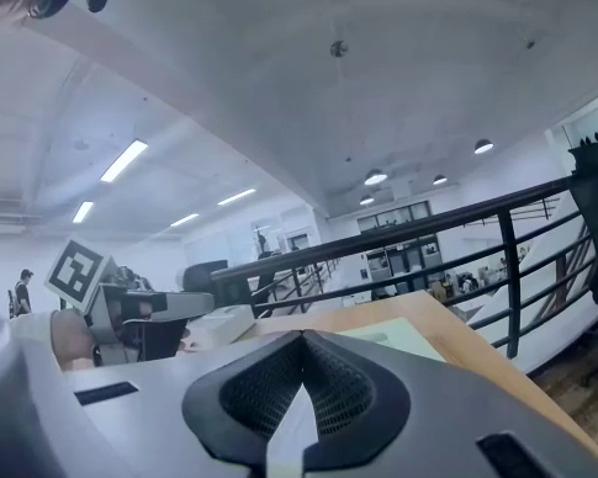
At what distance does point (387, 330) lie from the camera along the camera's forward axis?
34.0 cm

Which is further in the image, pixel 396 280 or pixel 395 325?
pixel 396 280

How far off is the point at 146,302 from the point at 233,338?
1.806 feet

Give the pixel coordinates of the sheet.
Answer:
[285, 445]

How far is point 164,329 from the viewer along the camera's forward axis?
185 mm

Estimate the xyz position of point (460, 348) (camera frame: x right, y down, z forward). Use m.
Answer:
(0.320, 0.220, 0.267)

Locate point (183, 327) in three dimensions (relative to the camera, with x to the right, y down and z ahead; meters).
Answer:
(-0.142, 0.107, 0.197)

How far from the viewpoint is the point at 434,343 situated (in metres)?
0.319

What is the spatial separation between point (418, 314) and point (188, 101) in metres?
1.810

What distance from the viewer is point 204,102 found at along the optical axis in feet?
3.848

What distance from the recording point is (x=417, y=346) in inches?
10.18

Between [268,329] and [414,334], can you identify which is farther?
[268,329]

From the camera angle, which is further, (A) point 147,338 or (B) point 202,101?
(B) point 202,101

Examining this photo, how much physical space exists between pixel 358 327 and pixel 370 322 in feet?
0.146

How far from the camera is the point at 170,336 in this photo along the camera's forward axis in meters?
0.189

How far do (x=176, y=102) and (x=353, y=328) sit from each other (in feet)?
5.595

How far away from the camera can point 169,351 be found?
18.7 centimetres

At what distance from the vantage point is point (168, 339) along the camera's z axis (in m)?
0.187
